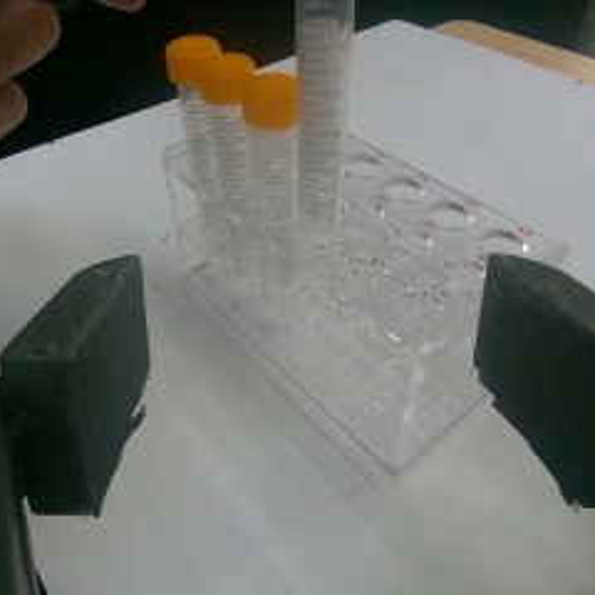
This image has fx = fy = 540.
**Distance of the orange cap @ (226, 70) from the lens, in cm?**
18.7 centimetres, roughly.

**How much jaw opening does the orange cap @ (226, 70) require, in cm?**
Best guess: 1.7 centimetres.

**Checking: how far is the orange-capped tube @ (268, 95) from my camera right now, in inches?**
Close to 6.8 inches.

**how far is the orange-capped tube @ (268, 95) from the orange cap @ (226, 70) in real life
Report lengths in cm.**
The distance is about 2.5 centimetres.

